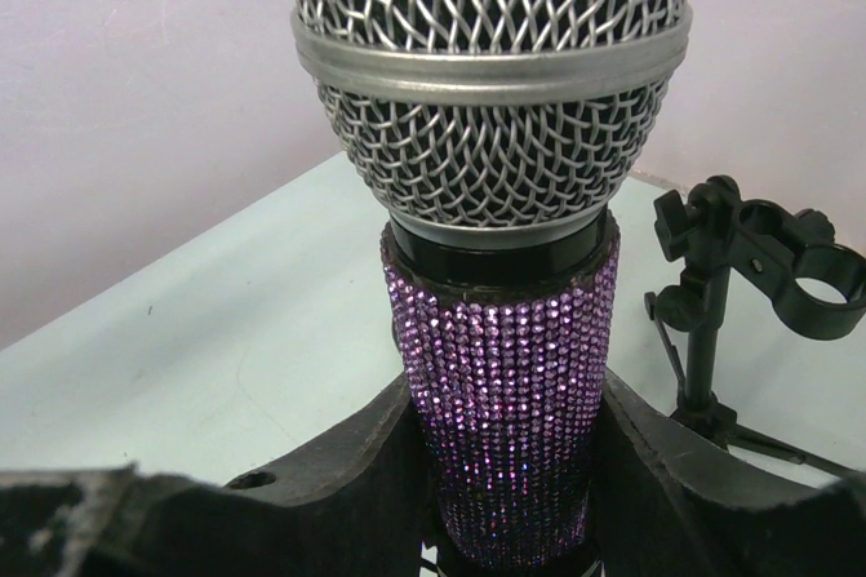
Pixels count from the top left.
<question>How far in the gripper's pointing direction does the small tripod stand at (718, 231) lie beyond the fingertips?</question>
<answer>3.1 in.</answer>
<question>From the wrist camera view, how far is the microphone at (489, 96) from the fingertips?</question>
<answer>3.8 in.</answer>
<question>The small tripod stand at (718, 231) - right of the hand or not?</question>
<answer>Yep.</answer>
